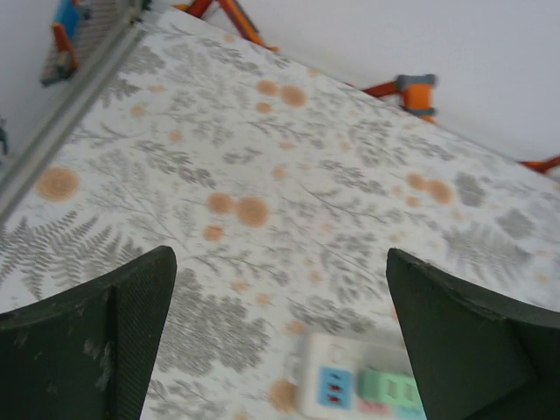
Prompt: The surface at [269, 187] further away than the surface at [412, 66]? Return a boolean.
Response: false

Prompt: The surface at [535, 333] is how far from the camera?
Response: 6.1 cm

Prompt: Where along the depth axis is the surface at [404, 17], counting from the camera?
Response: 47.1 cm

Prompt: Quick one: depth of the surface at [323, 304]?
Response: 39.8 cm

Prompt: Check whether the surface at [423, 88] lies at a greater depth than the surface at [313, 282]. Return a boolean.
Response: true

Prompt: How much distance lies between the surface at [535, 333] and the surface at [323, 304], point to point?
Response: 34.9 cm

Prompt: Give the 3D distance separating the surface at [269, 187] and the surface at [313, 282].
Response: 13.0 cm

Prompt: how far is it the surface at [423, 88] to the surface at [404, 17]
Response: 12.6 cm

